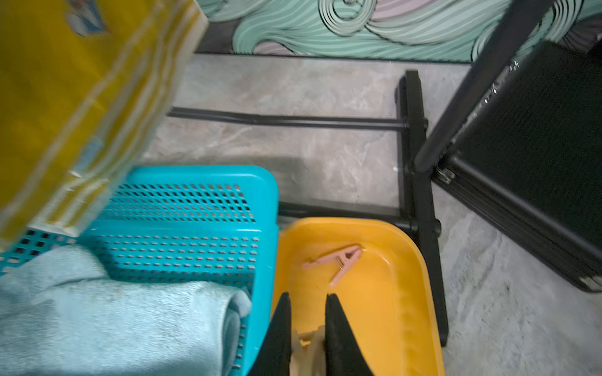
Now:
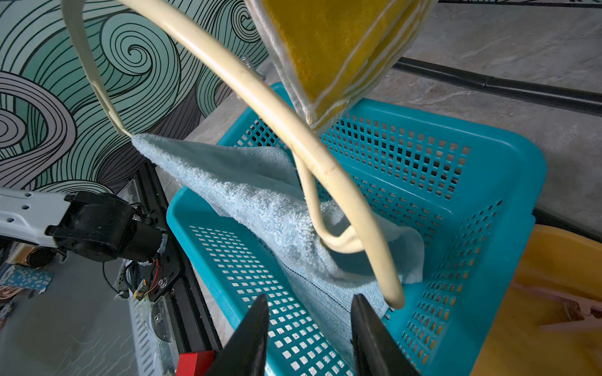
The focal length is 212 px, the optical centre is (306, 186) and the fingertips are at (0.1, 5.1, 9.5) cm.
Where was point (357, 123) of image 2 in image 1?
[142, 188]
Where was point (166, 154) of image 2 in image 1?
out of view
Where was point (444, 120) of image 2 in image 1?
[211, 169]
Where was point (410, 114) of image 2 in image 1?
[184, 170]
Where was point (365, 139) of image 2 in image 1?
[160, 200]
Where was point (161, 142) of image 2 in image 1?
out of view
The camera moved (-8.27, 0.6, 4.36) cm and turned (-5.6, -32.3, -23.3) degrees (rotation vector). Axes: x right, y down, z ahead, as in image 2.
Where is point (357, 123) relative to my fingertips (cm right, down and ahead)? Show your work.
Match in image 1: (142, 188)
Lens distortion: small
Without the rotation = (142, 188) rotated by (5.6, 32.3, 23.3) degrees = (296, 138)
Parallax in x = 296 - 357 = -61 px
Pixels from centre = 296 - 306 = -10 px
Depth = (focal length * move right - pixels from centre * move ahead) / parallax = (212 * (-8.27) - (-10) * 4.36) / (-61) = (-1753.24 - (-43.6)) / (-61) = -1709.64 / (-61) = 28.0 cm
Right of the camera ~ 6.7 cm
Down from the camera ~ -7.7 cm
From the fingertips = (right, down, depth) - fingertips = (6.7, -7.7, 28.0) - (0.1, 5.1, 9.5) = (6.6, -12.8, 18.5) cm
Would closing now pinch that exact spot? no
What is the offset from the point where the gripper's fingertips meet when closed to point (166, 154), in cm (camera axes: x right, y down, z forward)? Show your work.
Match in image 1: out of view, so can't triangulate
Estimated depth ~ 20.9 cm
Right of the camera ~ -13.9 cm
Down from the camera ~ -2.9 cm
From the fingertips = (right, down, depth) - fingertips = (-13.9, -2.9, 20.9) - (0.1, 5.1, 9.5) = (-14.0, -8.0, 11.4) cm
Would closing now pinch that exact spot? no
